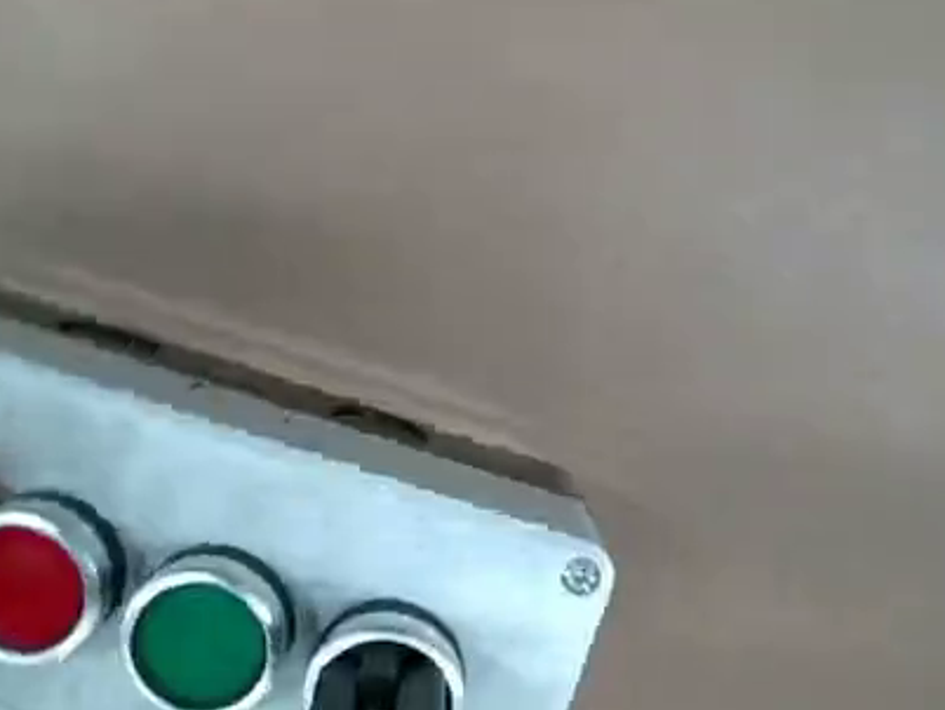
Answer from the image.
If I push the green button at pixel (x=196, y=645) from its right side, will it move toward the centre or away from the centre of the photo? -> away from the centre
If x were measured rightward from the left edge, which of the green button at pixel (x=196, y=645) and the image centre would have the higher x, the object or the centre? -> the centre
